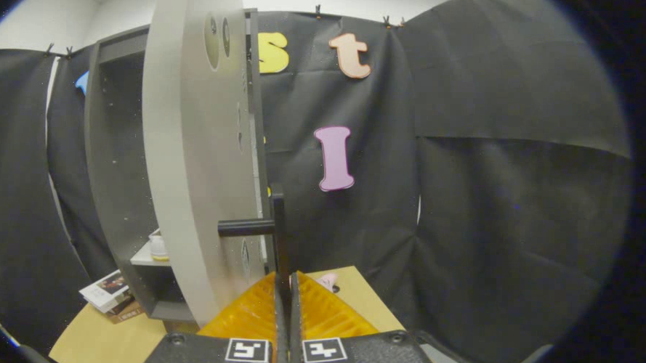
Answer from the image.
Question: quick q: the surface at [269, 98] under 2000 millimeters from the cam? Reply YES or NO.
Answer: YES

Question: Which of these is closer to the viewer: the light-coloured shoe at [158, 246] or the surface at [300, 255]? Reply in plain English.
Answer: The light-coloured shoe at [158, 246] and the surface at [300, 255] differ in depth, and the closer of them is the light-coloured shoe at [158, 246].

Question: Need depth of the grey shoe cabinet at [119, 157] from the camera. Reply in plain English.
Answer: From where the picture was taken, the grey shoe cabinet at [119, 157] is about 425 millimeters away.

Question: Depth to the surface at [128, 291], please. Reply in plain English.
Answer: The camera is separated from the surface at [128, 291] by 497 millimeters.

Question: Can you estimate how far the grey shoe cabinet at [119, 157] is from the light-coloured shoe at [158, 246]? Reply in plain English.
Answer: As the crow flies, the light-coloured shoe at [158, 246] to the grey shoe cabinet at [119, 157] is 287 millimeters.

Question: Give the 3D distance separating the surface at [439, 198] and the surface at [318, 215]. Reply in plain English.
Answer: As the crow flies, the surface at [439, 198] to the surface at [318, 215] is 566 millimeters.

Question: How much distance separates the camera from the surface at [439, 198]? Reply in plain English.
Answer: The z-distance from the camera to the surface at [439, 198] is 977 millimeters.

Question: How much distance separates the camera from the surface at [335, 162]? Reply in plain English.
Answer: The estimated depth of the surface at [335, 162] from the camera is 1003 millimeters.

